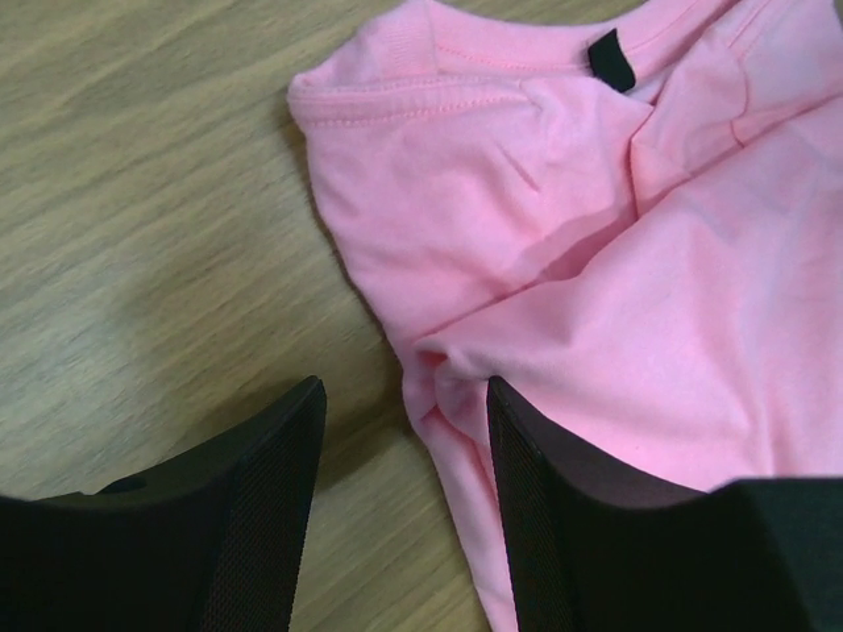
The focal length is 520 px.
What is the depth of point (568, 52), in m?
0.173
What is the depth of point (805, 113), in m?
0.201
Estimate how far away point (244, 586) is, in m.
0.086
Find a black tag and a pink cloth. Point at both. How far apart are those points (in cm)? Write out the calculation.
Black tag: pixel (607, 59), depth ≈ 17.4 cm
Pink cloth: pixel (627, 256), depth ≈ 16.0 cm
Difference across the image ≈ 6.9 cm
Depth difference = 17.4 − 16.0 = 1.4 cm
Total distance = √(difference across the image² + depth difference²) = √(6.9² + 1.4²) = 7.0 cm
